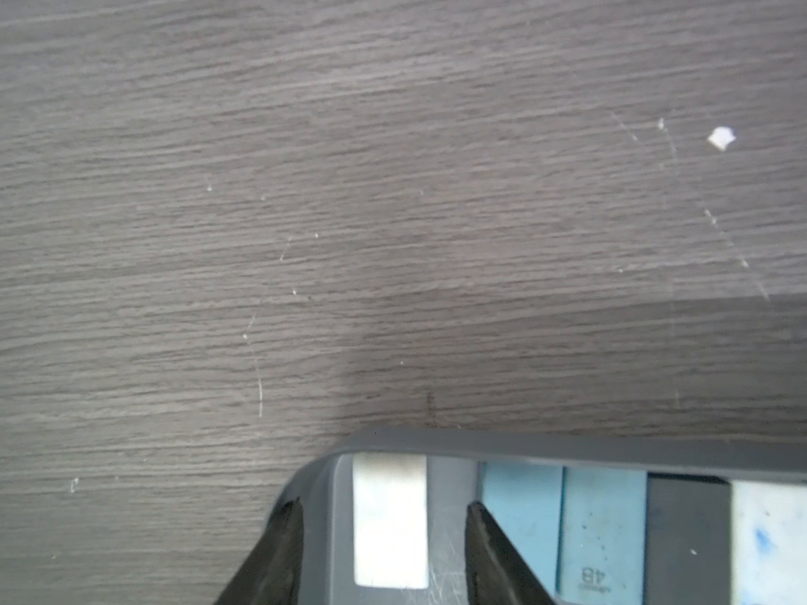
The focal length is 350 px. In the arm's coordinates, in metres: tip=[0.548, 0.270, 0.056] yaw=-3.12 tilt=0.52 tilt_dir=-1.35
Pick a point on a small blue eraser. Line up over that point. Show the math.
Small blue eraser: pixel (602, 556)
Spot straight below the gripper: (400, 491)
Gap right in the image ~ 0.064 m
Gap up in the image ~ -0.018 m
Image right, in the arm's axes = (cos(yaw), sin(yaw)) = (cos(-3.12), sin(-3.12)) = (-1.000, -0.022)
Image up, in the arm's axes = (-sin(yaw), cos(yaw)) = (0.022, -1.000)
Move = gap right * image right + gap up * image up = 0.064 * (-1.000, -0.022) + (-0.018) * (0.022, -1.000) = (-0.064, 0.017) m
Target = tip + move = (0.548, 0.270) + (-0.064, 0.017) = (0.484, 0.287) m
Length of the move = sqrt((-0.064)**2 + 0.017**2) = 0.066 m
Lined up to begin with (within 0.02 m)? 0.066 >= 0.02, so no
